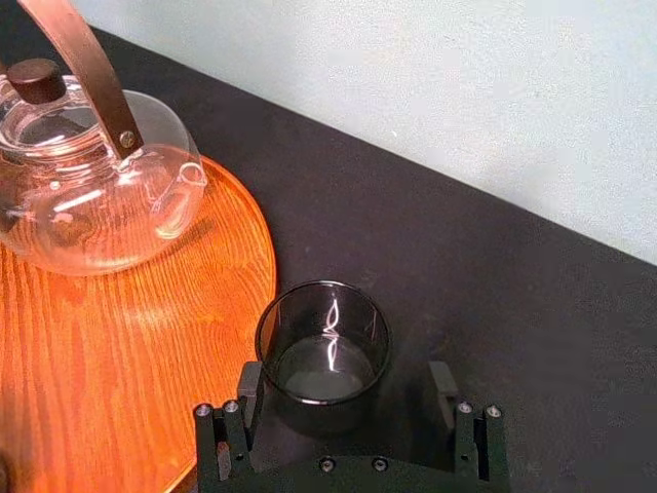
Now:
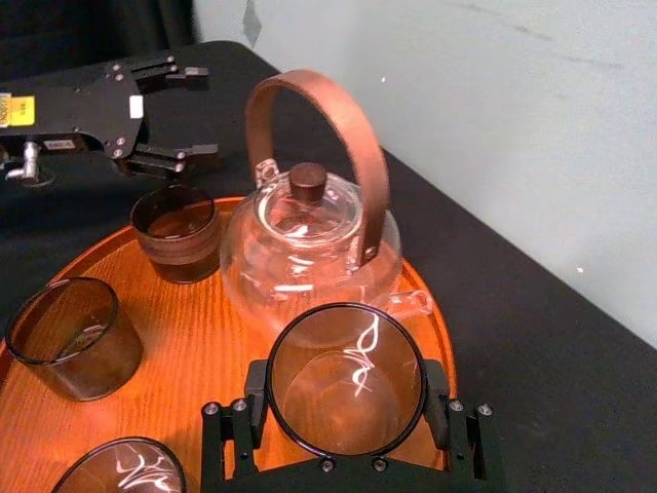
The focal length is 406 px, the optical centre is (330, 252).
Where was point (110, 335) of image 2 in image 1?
out of view
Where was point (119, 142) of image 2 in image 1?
out of view
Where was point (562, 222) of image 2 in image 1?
[362, 90]
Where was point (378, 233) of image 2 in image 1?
[124, 112]
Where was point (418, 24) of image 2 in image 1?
out of view
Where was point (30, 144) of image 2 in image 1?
out of view
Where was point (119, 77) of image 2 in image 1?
out of view
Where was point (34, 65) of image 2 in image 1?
out of view
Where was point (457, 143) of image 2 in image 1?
[254, 38]
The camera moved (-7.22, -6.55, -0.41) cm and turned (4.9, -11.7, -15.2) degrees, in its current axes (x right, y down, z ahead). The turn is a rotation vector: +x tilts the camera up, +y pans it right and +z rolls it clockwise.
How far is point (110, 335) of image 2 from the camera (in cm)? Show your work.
Match in image 1: out of view, so can't triangulate
Depth ≈ 26.1 cm
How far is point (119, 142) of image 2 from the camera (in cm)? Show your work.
Match in image 1: out of view, so can't triangulate
Depth ≈ 29.2 cm
